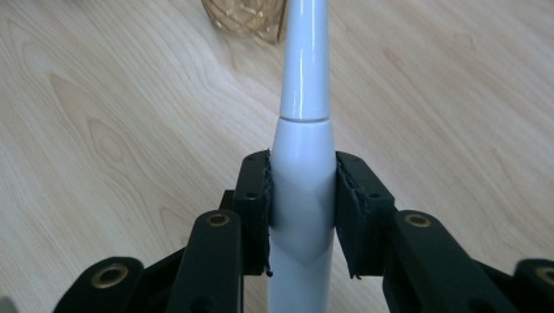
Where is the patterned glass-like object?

It is on the wood-grain surface, next to the upper part of the white handle.

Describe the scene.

A black two-jawed gripper holds a smooth white object that looks like an electric toothbrush handle. Below it is a light wood-grain surface. Part of a patterned, amber-tinted glass-like object shows at the top edge.

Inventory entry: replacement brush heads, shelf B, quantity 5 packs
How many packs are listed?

5 packs

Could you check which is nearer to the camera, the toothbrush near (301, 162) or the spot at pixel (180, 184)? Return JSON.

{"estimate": "toothbrush near (301, 162)"}

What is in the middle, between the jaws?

A white toothbrush-like handle

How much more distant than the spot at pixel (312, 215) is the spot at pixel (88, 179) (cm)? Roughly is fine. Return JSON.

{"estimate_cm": 13}

